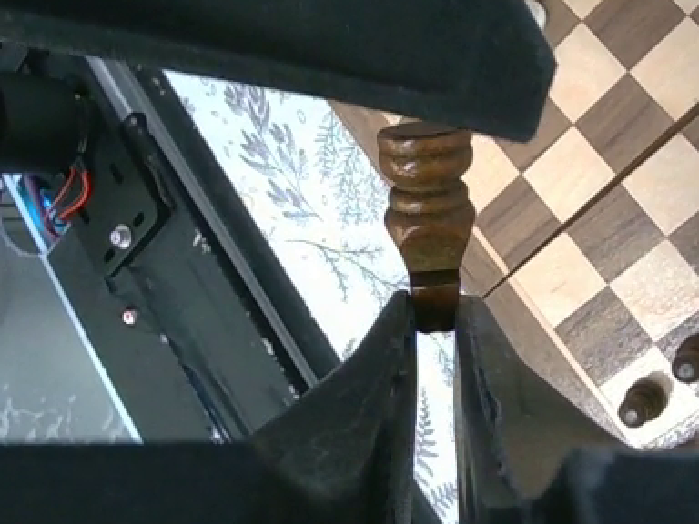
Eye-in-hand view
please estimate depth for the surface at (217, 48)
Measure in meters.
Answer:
The surface at (217, 48) sits 0.093 meters from the camera.
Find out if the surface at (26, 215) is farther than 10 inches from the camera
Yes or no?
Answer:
Yes
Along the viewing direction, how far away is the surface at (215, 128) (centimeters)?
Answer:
Along the camera's viewing axis, the surface at (215, 128) is 46.2 centimeters out.
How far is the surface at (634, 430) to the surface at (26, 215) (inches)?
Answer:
The actual distance between the surface at (634, 430) and the surface at (26, 215) is close to 16.8 inches.
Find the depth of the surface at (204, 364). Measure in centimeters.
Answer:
The depth of the surface at (204, 364) is 47.8 centimeters.
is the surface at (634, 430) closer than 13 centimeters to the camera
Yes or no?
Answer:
No
